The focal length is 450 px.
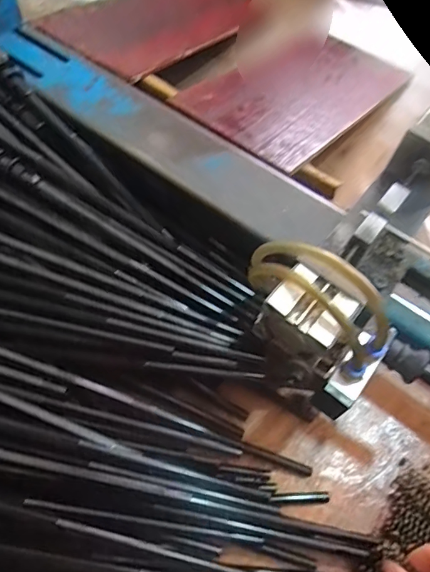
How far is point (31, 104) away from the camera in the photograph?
470 mm

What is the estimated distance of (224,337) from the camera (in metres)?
0.413

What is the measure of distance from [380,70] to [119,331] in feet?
1.847

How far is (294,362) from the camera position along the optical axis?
0.316 metres

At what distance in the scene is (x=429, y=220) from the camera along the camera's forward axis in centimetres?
54.8

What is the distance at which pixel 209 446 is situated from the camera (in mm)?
386

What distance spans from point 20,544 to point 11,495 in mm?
35

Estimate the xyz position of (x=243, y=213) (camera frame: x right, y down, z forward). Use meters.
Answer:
(0.026, -0.067, 0.418)

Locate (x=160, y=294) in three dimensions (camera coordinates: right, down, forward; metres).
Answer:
(-0.051, 0.008, 0.421)

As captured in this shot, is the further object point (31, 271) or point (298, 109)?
point (298, 109)

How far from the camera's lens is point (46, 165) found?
0.437m

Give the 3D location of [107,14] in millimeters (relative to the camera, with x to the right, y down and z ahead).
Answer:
(-147, -372, 618)

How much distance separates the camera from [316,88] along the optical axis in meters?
0.600

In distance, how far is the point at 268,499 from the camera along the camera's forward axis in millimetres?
375

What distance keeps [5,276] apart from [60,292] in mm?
49

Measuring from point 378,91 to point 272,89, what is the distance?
15.6 centimetres

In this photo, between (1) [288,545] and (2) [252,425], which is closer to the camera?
(1) [288,545]

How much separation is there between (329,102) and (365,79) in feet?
0.365

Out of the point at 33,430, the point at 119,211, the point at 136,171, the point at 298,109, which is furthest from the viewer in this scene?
the point at 298,109

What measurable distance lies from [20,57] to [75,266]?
12.36 inches

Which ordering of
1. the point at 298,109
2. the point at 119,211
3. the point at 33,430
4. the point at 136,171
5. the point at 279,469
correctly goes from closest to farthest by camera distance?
the point at 33,430 < the point at 279,469 < the point at 119,211 < the point at 136,171 < the point at 298,109

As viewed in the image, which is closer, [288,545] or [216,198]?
[288,545]

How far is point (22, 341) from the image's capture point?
387mm
